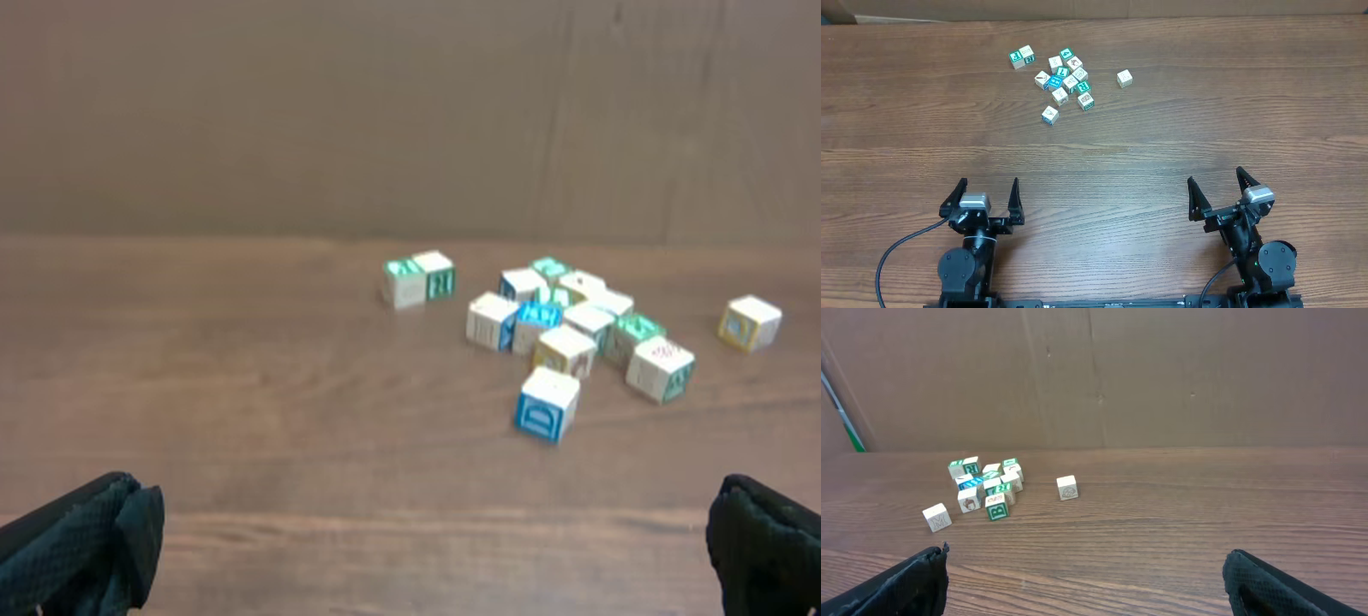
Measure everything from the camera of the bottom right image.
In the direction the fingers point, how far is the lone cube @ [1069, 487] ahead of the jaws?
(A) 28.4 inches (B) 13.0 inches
B
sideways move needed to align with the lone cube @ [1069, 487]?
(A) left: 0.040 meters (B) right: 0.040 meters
A
